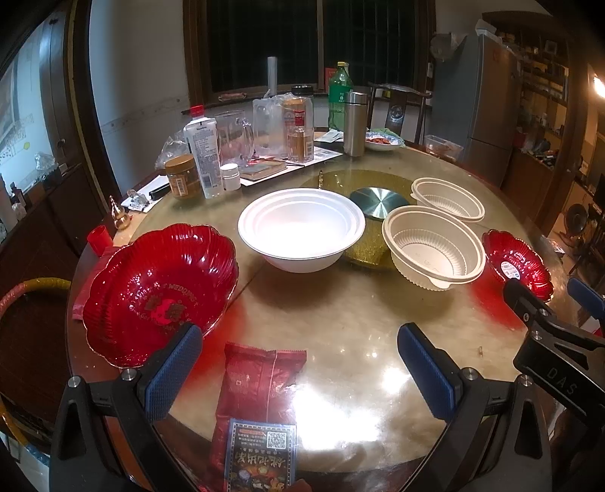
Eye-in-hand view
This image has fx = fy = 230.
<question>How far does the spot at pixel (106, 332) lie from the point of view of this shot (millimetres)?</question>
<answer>Roughly 191 millimetres from the viewpoint.</answer>
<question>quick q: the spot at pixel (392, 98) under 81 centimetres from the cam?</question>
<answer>no</answer>
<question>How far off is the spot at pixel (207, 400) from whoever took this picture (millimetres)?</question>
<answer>Looks like 193 millimetres.</answer>
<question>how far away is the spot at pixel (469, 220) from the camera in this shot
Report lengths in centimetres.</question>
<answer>I'd say 29.2 centimetres.</answer>
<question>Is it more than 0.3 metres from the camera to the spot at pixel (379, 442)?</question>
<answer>no</answer>
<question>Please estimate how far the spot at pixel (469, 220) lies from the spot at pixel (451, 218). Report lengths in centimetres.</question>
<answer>The distance is about 4.2 centimetres.</answer>
